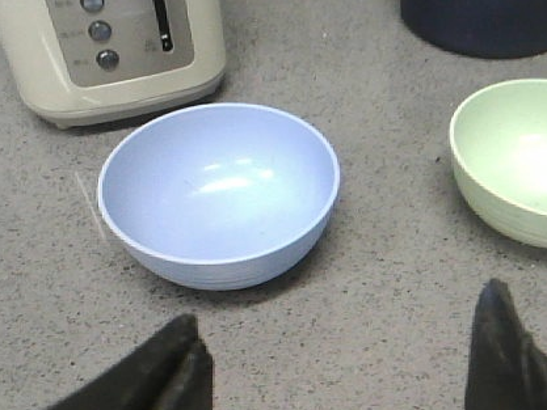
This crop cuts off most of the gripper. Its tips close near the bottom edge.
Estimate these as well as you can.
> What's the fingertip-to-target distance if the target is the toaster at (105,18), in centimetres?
36.8 centimetres.
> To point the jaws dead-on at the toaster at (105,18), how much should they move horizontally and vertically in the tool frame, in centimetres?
15.0 centimetres left, then 4.8 centimetres up.
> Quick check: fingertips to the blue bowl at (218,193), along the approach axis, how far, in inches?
11.8 inches.
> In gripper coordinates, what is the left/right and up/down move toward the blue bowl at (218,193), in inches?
3.2 inches left, then 2.2 inches down.
